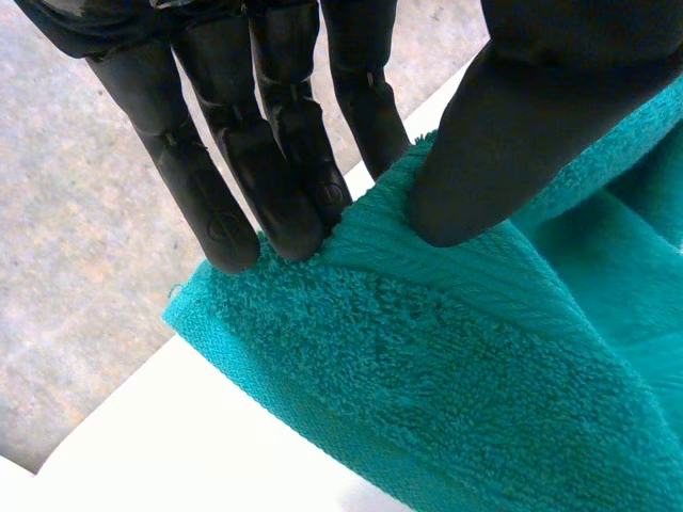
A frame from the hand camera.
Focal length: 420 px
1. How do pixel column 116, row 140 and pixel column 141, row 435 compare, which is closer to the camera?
Pixel column 141, row 435
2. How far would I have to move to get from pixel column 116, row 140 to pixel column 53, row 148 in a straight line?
7.6 centimetres
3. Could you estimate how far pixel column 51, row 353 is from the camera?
58.1 centimetres
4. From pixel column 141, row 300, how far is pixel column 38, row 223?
16.6 centimetres
